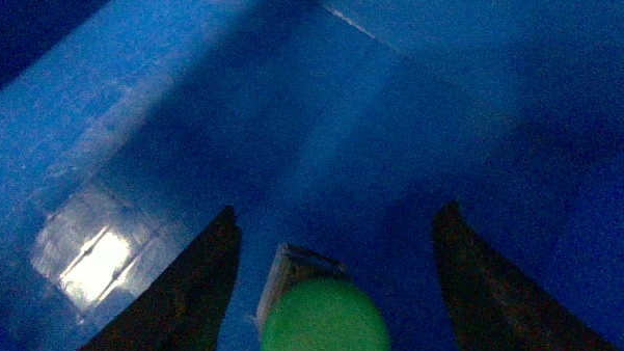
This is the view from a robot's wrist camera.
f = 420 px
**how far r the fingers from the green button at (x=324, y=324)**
24 millimetres.

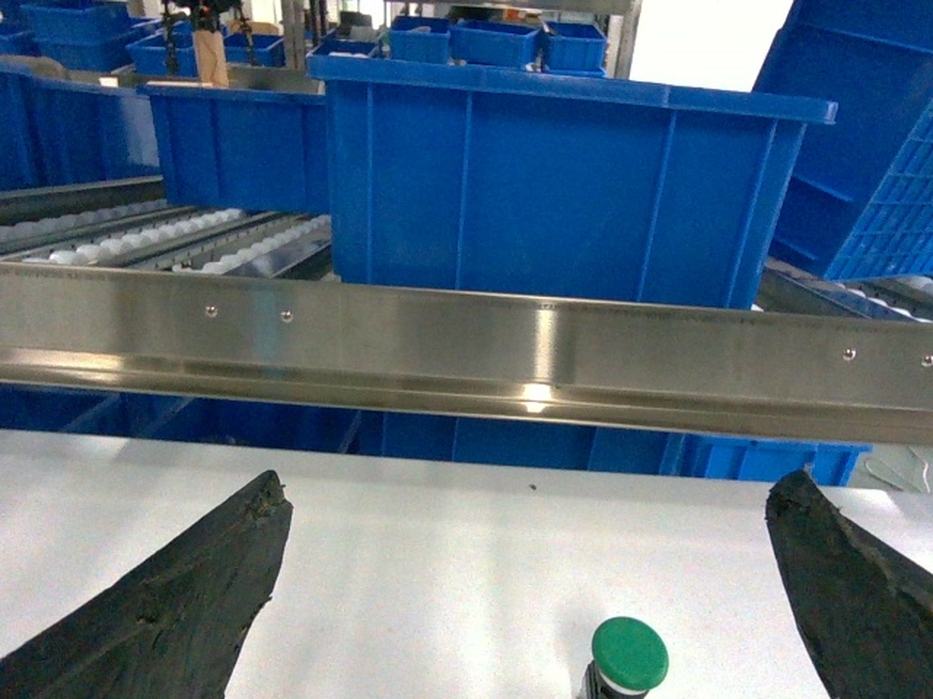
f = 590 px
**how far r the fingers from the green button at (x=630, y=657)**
228 millimetres.

